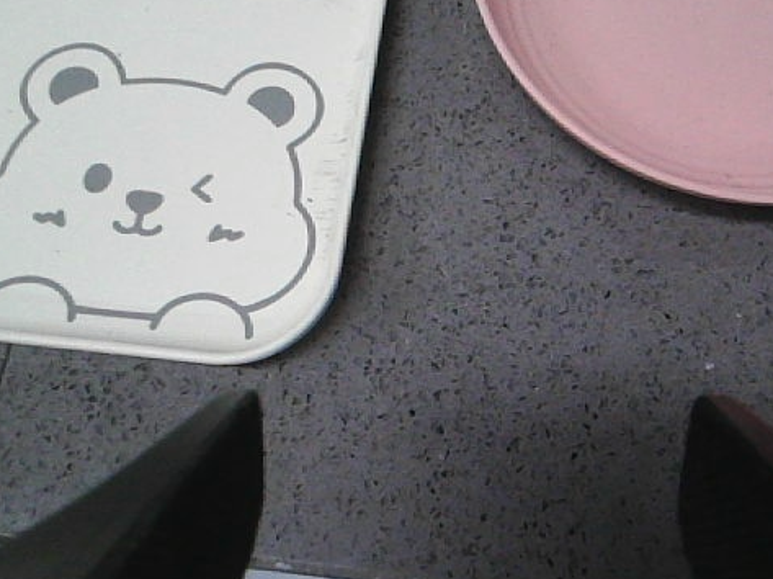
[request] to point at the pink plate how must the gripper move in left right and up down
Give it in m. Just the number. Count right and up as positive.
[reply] (0.104, 0.034)
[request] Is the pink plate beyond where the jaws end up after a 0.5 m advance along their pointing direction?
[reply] no
